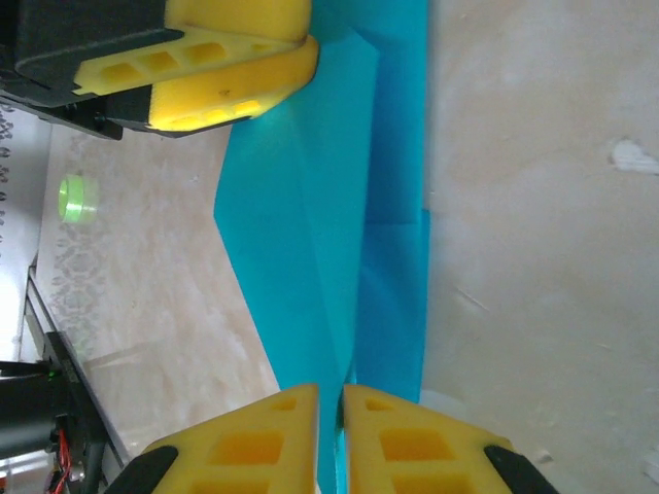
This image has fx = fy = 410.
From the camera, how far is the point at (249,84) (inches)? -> 5.5 in
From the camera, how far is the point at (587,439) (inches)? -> 3.0 in
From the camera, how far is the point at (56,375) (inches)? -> 13.9 in
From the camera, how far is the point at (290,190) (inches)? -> 5.5 in
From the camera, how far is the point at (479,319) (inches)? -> 3.7 in
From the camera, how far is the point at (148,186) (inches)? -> 9.9 in
